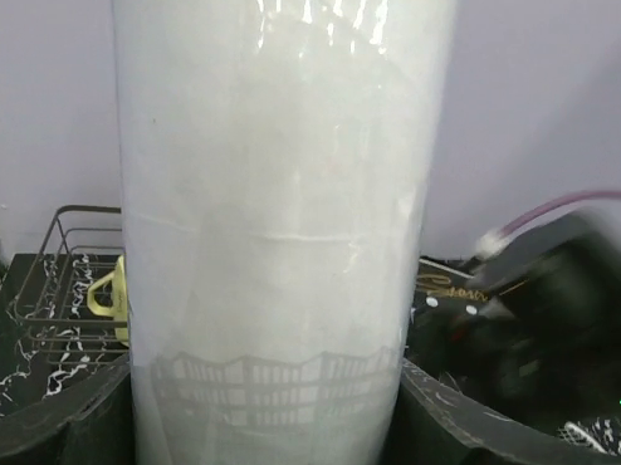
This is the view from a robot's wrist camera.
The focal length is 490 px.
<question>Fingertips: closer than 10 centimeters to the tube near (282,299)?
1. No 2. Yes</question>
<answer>2. Yes</answer>
